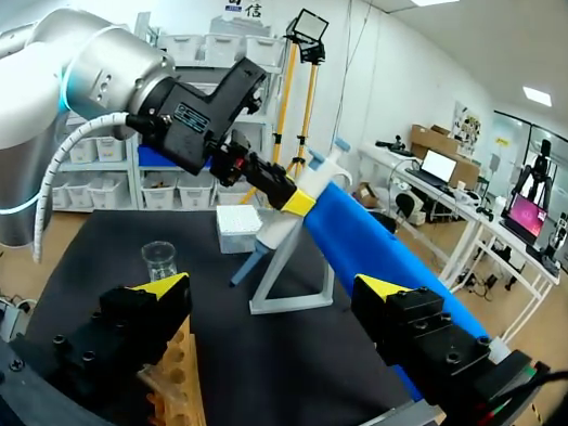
I'd like to know which is nearer the camera: the surface at column 162, row 163 or the surface at column 157, row 265.
the surface at column 157, row 265

Let me check the distance from the surface at column 207, row 202 to the stand at pixel column 291, row 269. Report lengths in metres. Roughly is fine.
1.5 metres

Using depth, how far is the surface at column 216, row 55 from the surface at column 424, row 152? Report lengths in metres. Roughly is fine.
2.8 metres

Distance of the stand at pixel column 291, row 269 from camera < 0.9 metres?
yep

If I drew a straight line from the surface at column 162, row 163 to the surface at column 157, row 265, how long would it be? Report lengths in metres. Roughly is fine.
1.5 metres

Quick one: depth of the surface at column 310, row 230? Report lengths in metres. Roughly is fine.
0.3 metres

Is the camera closer to the surface at column 341, row 12 than to the surface at column 216, row 55?
nope

From this vantage point, how far off is the surface at column 424, row 152? Report lengths in metres. Roughly is fine.
2.6 metres

